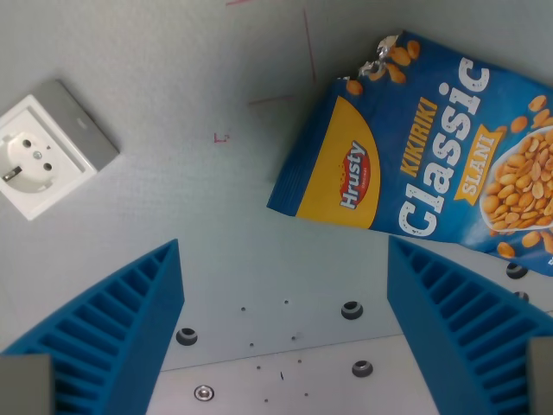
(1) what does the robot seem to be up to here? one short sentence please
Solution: it looks like the open gripper is hovering over a table, maybe about to pick something up.
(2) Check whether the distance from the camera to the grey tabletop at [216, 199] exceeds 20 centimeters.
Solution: yes
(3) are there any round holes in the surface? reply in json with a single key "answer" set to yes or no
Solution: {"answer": "yes"}
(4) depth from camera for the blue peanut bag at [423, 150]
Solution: Approximately 30.4 centimeters.
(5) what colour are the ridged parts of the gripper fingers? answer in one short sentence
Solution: the ridged parts are blue.
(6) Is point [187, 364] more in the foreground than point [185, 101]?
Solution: no
